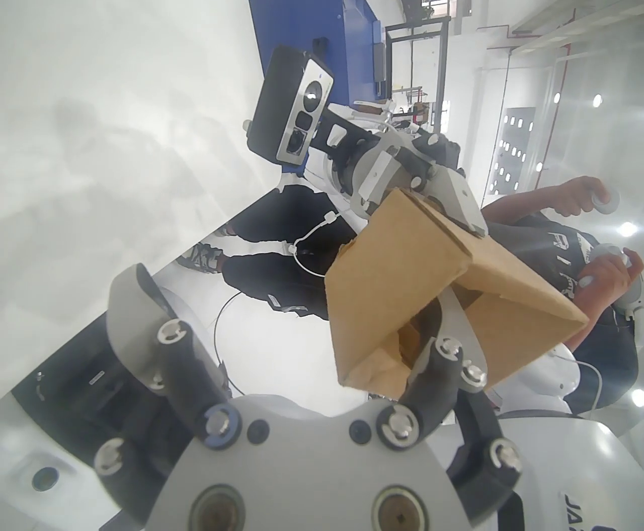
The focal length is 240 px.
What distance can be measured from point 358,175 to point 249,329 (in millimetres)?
1627

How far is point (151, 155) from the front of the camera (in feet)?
0.95

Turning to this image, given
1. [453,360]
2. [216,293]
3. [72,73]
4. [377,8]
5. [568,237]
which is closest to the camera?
[453,360]

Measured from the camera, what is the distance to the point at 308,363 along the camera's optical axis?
8.842 feet

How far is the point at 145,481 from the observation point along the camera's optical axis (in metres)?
0.06

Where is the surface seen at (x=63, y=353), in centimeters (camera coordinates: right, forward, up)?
(-58.9, 52.5, -21.0)

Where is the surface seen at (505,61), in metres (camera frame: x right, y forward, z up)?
(4.533, 5.110, 4.779)

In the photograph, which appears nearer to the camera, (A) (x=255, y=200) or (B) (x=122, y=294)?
(B) (x=122, y=294)

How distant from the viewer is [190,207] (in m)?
0.35

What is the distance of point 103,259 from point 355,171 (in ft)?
0.92

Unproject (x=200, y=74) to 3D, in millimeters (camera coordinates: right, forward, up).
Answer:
(-167, 342, 284)

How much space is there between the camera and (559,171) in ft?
15.97

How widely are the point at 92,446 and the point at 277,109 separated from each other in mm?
809

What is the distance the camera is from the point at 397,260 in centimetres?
11.4

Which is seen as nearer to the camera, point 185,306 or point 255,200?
point 255,200

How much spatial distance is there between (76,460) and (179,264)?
0.77m

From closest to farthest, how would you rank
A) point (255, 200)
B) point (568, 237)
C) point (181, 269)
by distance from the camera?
point (255, 200), point (568, 237), point (181, 269)

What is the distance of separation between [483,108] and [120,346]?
8011 millimetres

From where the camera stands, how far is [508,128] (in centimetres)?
559.4

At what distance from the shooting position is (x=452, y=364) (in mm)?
78

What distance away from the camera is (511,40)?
490.7 centimetres

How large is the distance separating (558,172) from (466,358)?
24.651ft
